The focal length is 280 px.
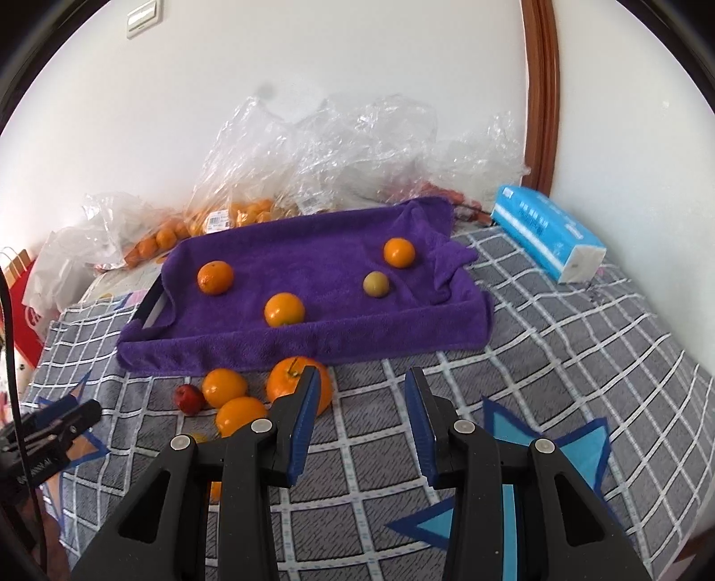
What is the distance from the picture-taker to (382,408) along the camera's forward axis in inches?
6.88

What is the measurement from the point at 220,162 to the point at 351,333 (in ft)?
1.212

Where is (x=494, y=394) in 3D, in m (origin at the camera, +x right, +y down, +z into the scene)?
(0.093, 0.064, 0.173)

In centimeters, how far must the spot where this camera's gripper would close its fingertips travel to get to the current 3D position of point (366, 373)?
7.1

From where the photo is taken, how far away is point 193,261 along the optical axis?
31.4 cm

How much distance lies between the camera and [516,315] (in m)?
0.217

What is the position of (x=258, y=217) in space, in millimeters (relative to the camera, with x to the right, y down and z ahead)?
(-159, -133, 386)

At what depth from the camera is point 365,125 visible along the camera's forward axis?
256mm

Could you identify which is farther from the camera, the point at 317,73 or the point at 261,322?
the point at 317,73

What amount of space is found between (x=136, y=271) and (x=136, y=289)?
0.241ft

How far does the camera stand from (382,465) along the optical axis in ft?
0.470

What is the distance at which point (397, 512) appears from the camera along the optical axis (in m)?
0.118

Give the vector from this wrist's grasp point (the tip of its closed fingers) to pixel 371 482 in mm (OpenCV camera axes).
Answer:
(4, 66, 6)

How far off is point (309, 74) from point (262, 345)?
0.451 m

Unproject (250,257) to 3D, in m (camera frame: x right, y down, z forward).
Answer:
(-0.143, -0.060, 0.329)

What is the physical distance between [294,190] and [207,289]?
0.192 m

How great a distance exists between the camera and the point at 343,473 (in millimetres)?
141

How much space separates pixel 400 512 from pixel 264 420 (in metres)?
0.101

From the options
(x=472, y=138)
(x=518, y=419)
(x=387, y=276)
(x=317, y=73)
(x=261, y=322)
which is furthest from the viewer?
(x=472, y=138)

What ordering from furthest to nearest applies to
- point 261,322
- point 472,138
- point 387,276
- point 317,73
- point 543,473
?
point 472,138, point 317,73, point 387,276, point 261,322, point 543,473

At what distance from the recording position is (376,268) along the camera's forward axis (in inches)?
11.16

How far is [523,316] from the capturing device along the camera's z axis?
8.92 inches

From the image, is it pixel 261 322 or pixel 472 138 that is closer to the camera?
pixel 261 322

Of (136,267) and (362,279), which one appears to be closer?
(362,279)

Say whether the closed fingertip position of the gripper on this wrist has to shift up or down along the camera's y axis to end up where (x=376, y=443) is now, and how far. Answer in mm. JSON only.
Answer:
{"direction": "down", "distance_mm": 50}

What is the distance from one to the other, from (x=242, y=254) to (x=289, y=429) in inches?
12.09

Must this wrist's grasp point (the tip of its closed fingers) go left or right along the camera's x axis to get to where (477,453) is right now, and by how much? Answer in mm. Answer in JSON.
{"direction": "right", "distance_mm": 31}
